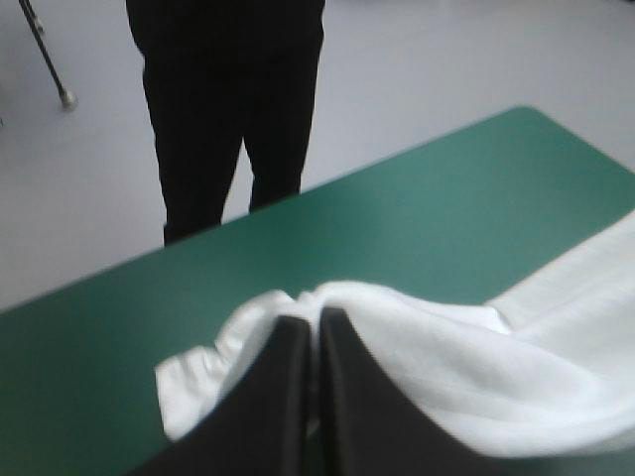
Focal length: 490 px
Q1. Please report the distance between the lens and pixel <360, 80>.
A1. Approximately 7.9 feet

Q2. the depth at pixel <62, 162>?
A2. Approximately 7.3 feet

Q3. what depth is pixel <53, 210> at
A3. Approximately 6.6 feet

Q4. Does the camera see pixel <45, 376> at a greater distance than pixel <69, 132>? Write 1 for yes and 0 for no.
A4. 0

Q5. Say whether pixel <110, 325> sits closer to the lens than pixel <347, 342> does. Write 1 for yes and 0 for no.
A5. 0

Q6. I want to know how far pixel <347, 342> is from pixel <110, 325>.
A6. Approximately 2.0 feet

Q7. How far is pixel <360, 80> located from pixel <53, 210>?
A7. Approximately 4.9 feet

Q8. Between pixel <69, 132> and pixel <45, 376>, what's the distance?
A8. Approximately 6.8 feet

